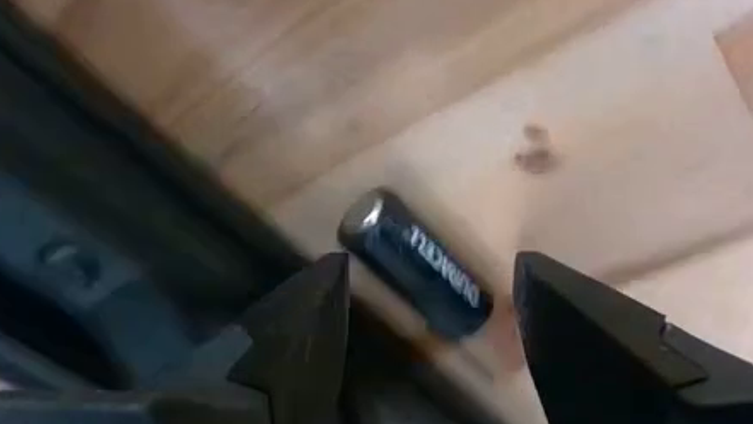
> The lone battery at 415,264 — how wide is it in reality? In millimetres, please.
14 mm
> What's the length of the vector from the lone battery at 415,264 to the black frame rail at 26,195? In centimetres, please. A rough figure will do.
7 cm
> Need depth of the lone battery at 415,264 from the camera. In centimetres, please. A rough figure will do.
11 cm
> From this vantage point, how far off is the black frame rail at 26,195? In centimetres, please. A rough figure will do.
9 cm
